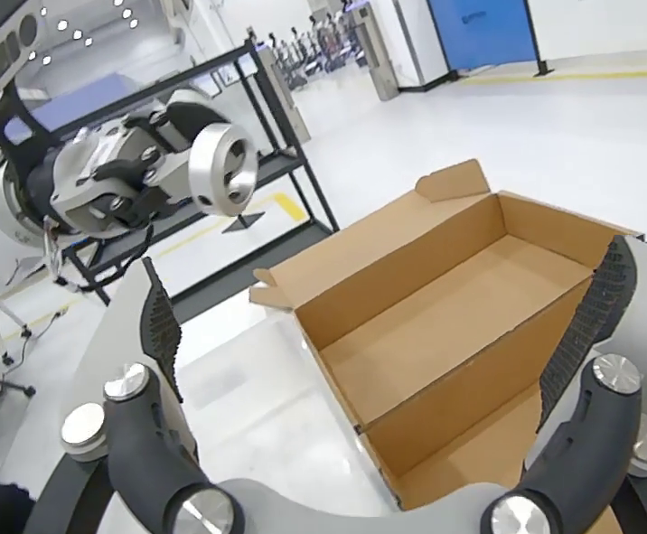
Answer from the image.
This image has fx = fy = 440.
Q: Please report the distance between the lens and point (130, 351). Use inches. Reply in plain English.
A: Point (130, 351) sits about 3.8 in away.
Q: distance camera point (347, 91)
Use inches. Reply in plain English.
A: Its depth is about 196.4 in.
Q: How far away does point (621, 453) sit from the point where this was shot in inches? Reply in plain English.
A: 2.5 in.
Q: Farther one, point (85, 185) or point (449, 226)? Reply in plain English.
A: Point (449, 226) is deeper.
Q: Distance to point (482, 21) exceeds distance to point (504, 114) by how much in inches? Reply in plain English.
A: Roughly 22.7 in.
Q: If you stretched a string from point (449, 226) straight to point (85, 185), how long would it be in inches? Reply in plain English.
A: Roughly 16.3 in in a straight line.
